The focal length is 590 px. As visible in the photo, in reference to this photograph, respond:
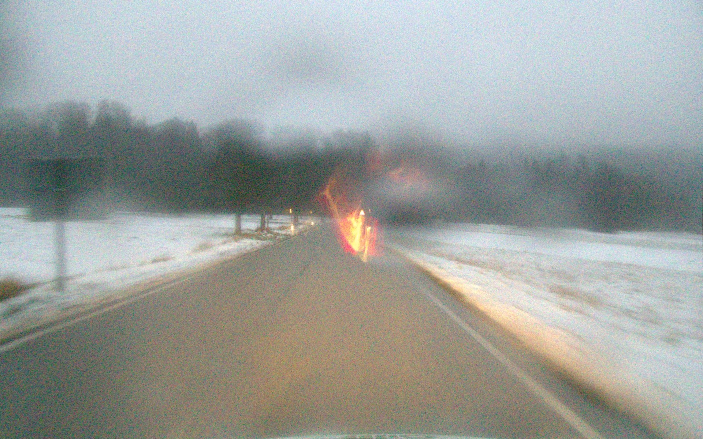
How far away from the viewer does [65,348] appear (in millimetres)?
7182

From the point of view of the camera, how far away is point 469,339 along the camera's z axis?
25.2 ft

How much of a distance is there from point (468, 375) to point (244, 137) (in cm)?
3593

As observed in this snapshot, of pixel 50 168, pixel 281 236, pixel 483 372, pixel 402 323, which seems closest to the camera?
pixel 483 372

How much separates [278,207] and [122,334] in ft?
142

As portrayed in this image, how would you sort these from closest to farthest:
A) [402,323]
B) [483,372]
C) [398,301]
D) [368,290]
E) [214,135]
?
[483,372], [402,323], [398,301], [368,290], [214,135]

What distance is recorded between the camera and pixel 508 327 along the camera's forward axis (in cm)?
858

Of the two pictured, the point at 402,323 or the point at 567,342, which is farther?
the point at 402,323

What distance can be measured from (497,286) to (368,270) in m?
4.09

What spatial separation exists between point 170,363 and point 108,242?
2651 cm

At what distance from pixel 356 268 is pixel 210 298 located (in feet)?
22.4

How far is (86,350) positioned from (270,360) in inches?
91.5

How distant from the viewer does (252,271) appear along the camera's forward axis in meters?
16.7

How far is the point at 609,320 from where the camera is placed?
11.4m

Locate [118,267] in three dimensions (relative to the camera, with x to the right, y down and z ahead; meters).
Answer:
(-7.60, 1.58, 18.86)

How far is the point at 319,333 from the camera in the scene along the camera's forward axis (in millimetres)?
8015

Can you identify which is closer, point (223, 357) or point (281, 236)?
point (223, 357)

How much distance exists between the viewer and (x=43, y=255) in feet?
69.6

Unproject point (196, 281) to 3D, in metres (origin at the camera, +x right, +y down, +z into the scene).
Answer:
(-3.83, 1.50, 14.07)

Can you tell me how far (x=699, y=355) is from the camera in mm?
8274

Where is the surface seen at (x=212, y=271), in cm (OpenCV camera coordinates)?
(-423, 155, 1730)

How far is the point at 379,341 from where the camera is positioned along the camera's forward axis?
752 centimetres

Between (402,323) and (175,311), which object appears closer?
(402,323)
